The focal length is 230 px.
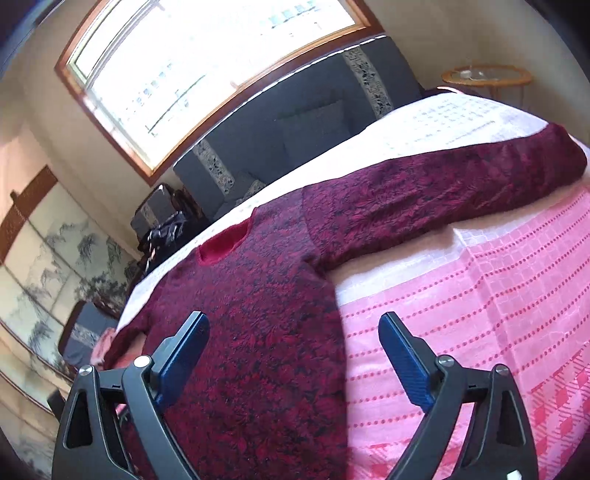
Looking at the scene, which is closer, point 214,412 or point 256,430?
point 256,430

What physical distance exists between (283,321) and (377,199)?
184 mm

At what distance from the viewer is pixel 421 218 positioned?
0.215 m

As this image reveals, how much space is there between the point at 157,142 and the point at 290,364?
2.002 metres

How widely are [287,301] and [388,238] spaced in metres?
0.127

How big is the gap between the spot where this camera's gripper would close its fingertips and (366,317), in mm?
101

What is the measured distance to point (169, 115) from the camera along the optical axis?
1.366 metres

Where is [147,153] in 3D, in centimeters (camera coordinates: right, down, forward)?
(-123.3, -81.7, 148.9)

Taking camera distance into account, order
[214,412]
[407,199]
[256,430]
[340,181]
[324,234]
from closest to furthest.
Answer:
1. [256,430]
2. [214,412]
3. [407,199]
4. [324,234]
5. [340,181]

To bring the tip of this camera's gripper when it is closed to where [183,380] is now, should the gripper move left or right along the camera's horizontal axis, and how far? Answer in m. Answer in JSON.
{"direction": "left", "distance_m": 0.047}

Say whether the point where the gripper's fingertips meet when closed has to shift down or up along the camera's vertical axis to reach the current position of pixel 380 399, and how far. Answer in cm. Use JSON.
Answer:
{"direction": "down", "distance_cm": 8.1}

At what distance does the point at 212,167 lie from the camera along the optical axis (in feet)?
4.167

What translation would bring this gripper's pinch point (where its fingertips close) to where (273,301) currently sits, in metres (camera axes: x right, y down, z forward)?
(-0.025, 0.020, 0.123)

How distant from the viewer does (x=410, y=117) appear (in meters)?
0.404

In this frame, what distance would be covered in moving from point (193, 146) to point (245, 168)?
0.386 meters

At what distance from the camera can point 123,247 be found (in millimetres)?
1734

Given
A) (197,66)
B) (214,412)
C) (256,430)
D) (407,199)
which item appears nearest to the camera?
(256,430)

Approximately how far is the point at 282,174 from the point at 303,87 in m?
0.511

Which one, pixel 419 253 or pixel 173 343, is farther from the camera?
pixel 419 253

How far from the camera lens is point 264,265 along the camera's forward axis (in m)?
0.316

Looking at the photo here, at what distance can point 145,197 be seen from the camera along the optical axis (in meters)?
1.573

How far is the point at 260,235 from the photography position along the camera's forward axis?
0.385m

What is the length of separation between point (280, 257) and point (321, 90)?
41.95 inches

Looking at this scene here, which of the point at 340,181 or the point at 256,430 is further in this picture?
the point at 340,181

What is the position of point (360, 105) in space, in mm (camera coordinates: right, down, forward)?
(341, -761, 979)

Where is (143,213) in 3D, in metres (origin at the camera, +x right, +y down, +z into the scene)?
(-1.186, -0.298, 1.492)

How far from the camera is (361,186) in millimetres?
297
